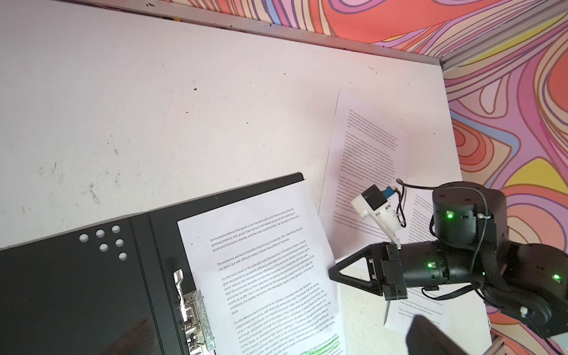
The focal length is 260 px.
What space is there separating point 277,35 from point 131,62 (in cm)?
24.6

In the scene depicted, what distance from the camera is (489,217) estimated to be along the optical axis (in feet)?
0.951

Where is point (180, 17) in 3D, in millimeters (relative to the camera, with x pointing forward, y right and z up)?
(371, -149, 213)

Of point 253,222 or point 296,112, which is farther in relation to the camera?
point 296,112

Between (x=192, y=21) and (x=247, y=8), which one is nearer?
(x=192, y=21)

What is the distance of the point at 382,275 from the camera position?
35.8cm

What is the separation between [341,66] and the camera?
1.681 feet

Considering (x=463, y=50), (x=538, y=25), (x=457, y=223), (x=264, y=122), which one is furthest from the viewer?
(x=463, y=50)

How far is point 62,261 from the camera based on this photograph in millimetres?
252

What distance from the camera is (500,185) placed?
26.74 inches

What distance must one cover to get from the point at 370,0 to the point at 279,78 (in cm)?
21.5

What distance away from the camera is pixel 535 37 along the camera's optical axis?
605 millimetres

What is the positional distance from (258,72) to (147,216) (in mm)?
258

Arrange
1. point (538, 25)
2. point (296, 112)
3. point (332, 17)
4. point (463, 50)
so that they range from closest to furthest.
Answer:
point (296, 112) → point (332, 17) → point (538, 25) → point (463, 50)

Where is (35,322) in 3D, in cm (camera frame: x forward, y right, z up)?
(23.4, -24.2, -13.2)

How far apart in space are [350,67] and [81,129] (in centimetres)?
46.0

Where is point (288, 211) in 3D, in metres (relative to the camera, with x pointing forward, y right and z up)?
(0.402, 0.007, -0.051)

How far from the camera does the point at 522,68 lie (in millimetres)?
629

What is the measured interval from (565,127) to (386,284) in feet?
1.898

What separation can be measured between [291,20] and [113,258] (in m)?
0.448

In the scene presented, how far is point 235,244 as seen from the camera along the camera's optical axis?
0.349 m

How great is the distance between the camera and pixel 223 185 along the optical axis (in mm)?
354

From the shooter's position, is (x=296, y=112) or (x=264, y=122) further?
(x=296, y=112)
